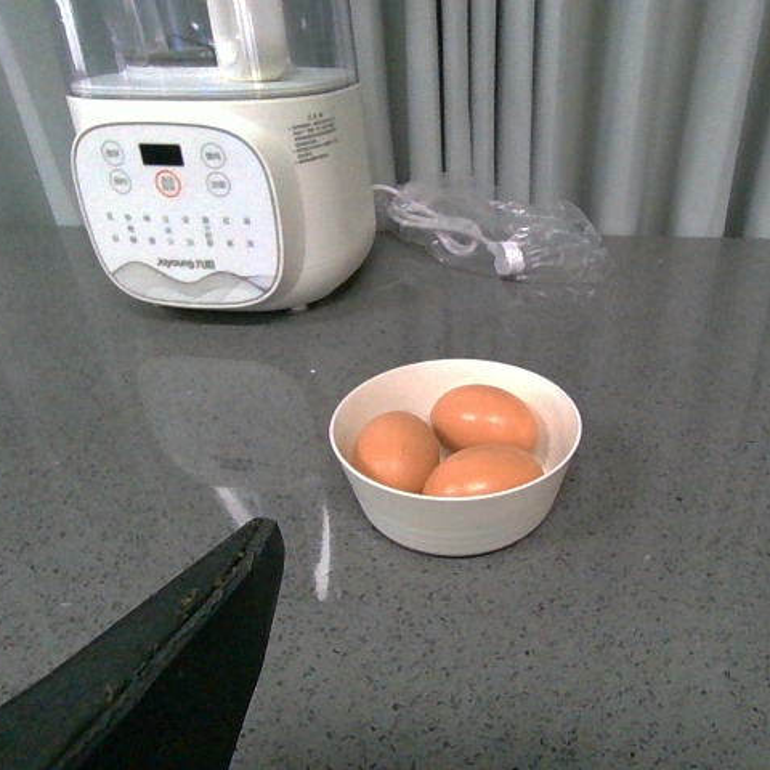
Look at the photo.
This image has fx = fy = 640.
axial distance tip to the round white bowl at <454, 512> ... 0.126m
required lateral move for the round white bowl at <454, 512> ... left
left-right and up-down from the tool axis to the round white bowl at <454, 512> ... 0.018m to the left, then 0.103m down
